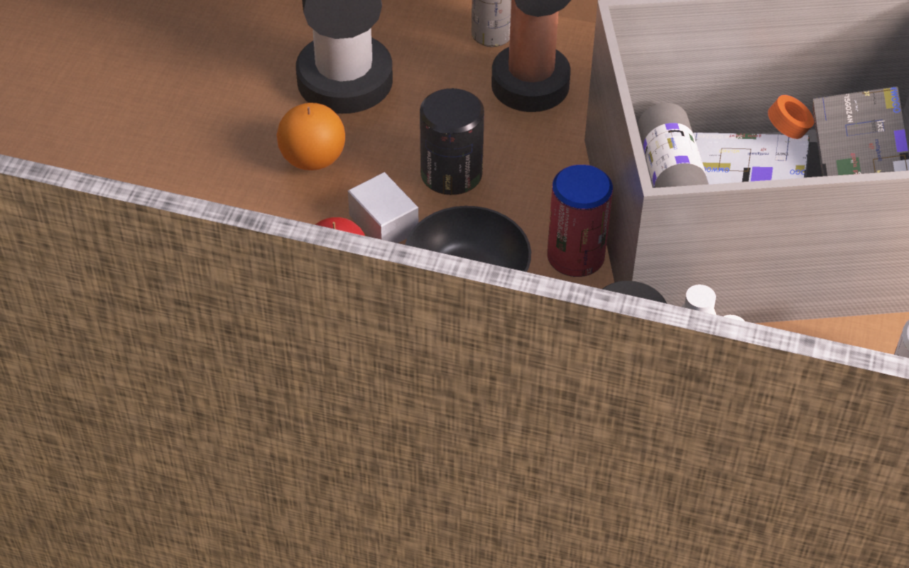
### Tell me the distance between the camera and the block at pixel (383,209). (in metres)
1.84m

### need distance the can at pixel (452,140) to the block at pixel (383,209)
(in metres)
0.11m

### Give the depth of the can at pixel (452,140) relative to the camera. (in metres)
1.84m

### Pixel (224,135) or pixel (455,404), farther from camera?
pixel (224,135)

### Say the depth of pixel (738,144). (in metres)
1.90m

